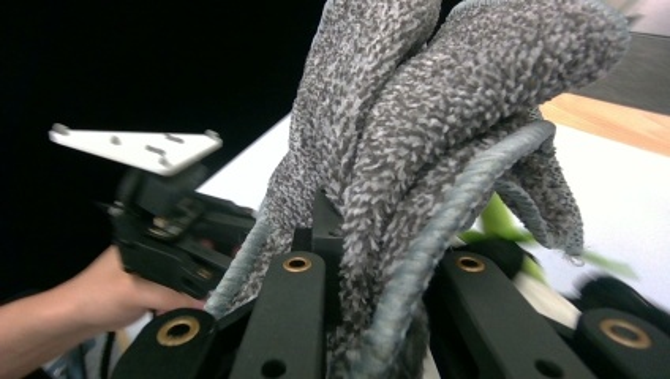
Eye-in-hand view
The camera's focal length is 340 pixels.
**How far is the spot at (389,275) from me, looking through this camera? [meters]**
The camera is 0.074 meters from the spot at (389,275).

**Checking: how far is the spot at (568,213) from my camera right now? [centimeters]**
It's about 10.3 centimeters away.

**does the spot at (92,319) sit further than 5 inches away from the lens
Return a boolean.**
true

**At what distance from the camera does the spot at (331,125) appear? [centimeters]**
It's roughly 8.7 centimeters from the lens.

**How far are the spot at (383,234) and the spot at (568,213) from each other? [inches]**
Close to 2.6 inches.

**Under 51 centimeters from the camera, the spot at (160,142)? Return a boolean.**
true

